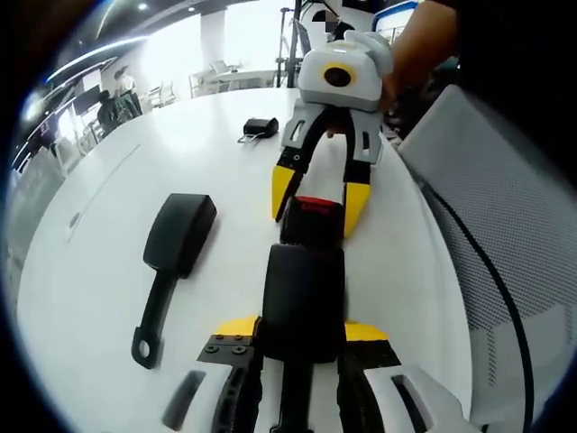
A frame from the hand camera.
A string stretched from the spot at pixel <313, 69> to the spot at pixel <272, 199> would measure 12.5 centimetres.
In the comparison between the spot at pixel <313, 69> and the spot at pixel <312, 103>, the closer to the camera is the spot at pixel <313, 69>.
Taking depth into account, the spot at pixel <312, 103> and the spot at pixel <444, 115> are 22.5 centimetres apart.
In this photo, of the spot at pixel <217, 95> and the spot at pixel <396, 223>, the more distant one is the spot at pixel <217, 95>.
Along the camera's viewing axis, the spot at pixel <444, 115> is 19.4 centimetres out.
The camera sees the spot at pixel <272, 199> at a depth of 17.0 centimetres.
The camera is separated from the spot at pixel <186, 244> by 13.5 centimetres.
